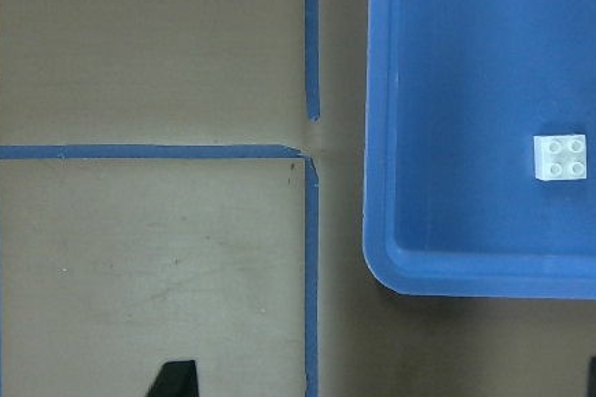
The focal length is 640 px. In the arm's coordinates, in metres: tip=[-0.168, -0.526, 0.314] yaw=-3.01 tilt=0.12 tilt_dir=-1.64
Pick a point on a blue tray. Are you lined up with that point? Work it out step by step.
Blue tray: at (518, 30)
Where the gripper would land: (357, 214)
Offset right in the picture ~ 0.123 m
Offset up in the picture ~ 0.136 m
Picture right, in the arm's axes = (cos(yaw), sin(yaw)) = (cos(-3.01), sin(-3.01)) = (-0.991, -0.131)
Picture up, in the arm's axes = (-sin(yaw), cos(yaw)) = (0.131, -0.991)
Move = offset right * picture right + offset up * picture up = 0.123 * (-0.991, -0.131) + 0.136 * (0.131, -0.991) = (-0.104, -0.151) m
Goal = tip + move = (-0.168, -0.526) + (-0.104, -0.151) = (-0.272, -0.677) m
Distance to move = sqrt((-0.104)**2 + (-0.151)**2) = 0.183 m
Lined up (within 0.02 m)? 0.183 >= 0.02, so no
